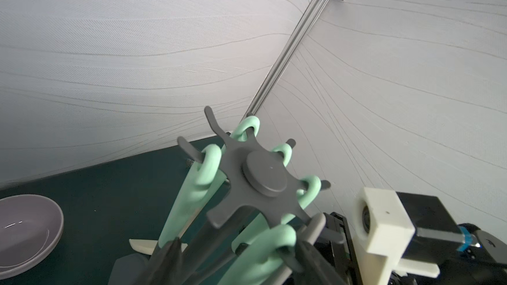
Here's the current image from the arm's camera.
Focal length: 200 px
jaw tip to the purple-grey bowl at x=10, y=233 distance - 17 inches.
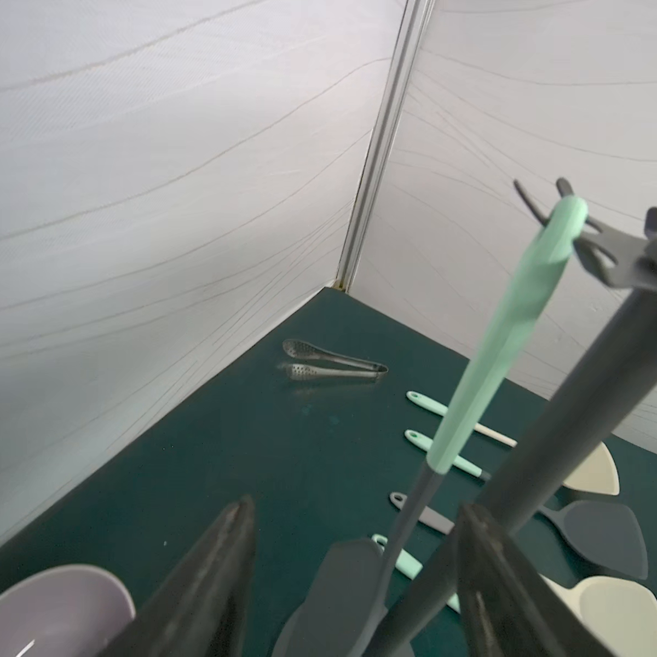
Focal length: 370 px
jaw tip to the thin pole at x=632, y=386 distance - 3 inches.
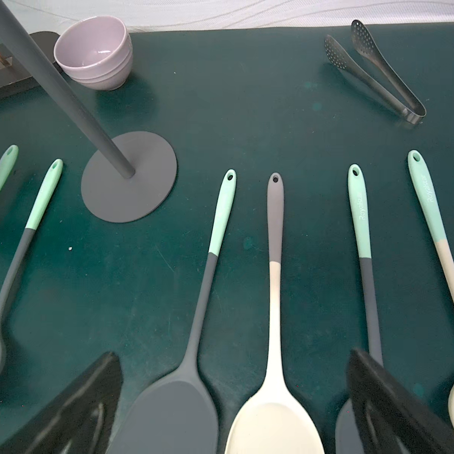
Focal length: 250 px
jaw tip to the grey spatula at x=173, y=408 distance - 7 inches.
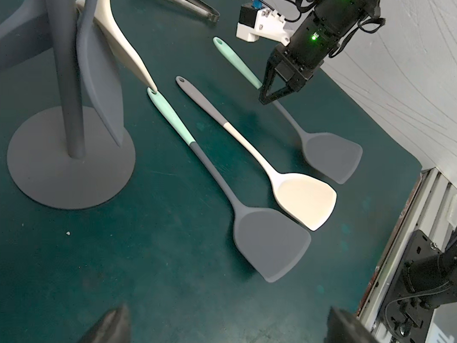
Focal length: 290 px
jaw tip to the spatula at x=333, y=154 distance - 18 inches.
